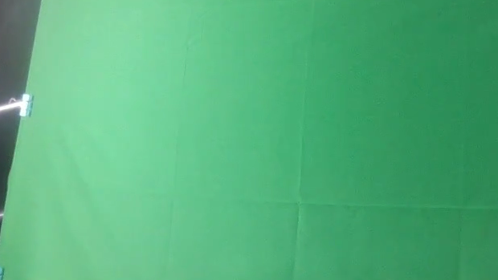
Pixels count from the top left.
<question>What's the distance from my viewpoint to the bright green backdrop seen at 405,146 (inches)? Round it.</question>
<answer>31 in</answer>
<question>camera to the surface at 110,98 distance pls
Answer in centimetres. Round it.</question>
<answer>102 cm</answer>
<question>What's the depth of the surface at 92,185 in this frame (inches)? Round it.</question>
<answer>40 in</answer>
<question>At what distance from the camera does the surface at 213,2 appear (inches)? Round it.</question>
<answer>37 in</answer>
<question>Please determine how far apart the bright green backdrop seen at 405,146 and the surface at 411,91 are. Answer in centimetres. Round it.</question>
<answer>6 cm</answer>
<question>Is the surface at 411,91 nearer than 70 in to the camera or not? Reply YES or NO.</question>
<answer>YES</answer>
